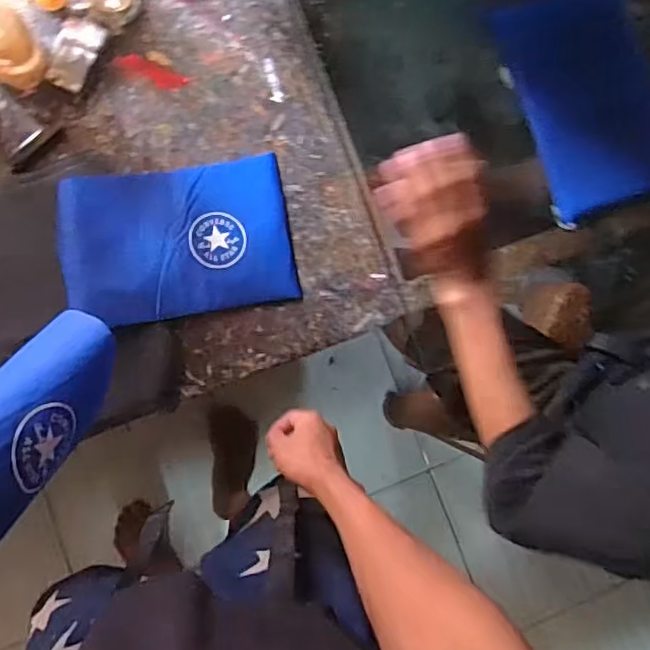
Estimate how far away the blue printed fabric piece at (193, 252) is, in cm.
78.0
